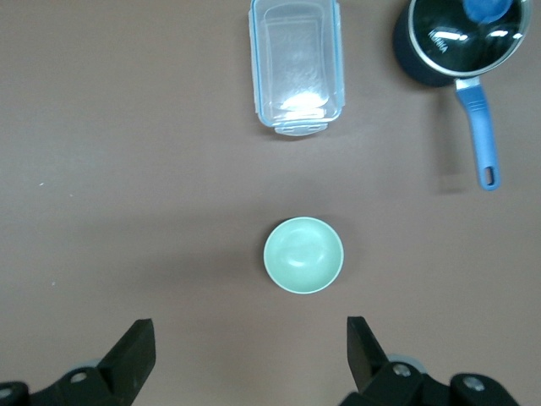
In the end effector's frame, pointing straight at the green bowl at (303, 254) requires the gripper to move down.
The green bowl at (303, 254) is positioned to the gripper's right.
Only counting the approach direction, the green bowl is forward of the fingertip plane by 43.3 centimetres.
